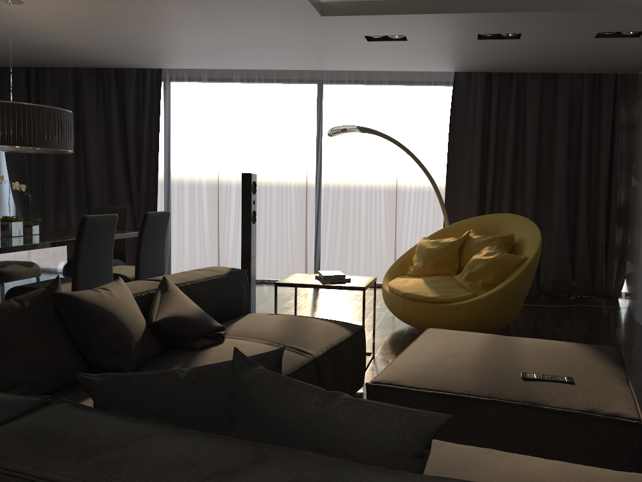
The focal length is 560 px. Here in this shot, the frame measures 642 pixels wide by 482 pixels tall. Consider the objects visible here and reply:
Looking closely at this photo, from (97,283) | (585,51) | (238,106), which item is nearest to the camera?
(97,283)

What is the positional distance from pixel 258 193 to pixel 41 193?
2623 millimetres

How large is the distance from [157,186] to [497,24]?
4.45 m

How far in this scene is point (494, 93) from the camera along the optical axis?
6032 mm

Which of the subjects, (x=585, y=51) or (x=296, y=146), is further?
(x=296, y=146)

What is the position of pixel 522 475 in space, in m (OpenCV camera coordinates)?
(0.53, 0.63, 1.45)

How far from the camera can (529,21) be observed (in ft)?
13.6

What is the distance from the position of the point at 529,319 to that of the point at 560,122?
2315mm

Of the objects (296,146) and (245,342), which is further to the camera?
(296,146)

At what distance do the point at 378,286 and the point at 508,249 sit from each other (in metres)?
2.51

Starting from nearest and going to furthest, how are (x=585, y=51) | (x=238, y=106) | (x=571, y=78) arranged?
1. (x=585, y=51)
2. (x=571, y=78)
3. (x=238, y=106)

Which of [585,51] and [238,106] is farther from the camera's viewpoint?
[238,106]

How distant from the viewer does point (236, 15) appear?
4419mm

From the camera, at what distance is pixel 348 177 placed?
6761mm

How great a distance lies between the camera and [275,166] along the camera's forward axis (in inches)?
273

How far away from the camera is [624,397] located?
2.07 meters

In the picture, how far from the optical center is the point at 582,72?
574 centimetres

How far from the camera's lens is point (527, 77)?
5.96m

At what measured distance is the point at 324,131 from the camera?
672 cm

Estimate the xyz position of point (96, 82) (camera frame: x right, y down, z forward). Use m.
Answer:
(-2.66, -1.89, 6.98)

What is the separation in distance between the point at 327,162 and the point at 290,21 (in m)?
2.48

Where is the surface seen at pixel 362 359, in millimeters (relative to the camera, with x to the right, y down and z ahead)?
(236, 663, 3137)

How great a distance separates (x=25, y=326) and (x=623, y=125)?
6.00m
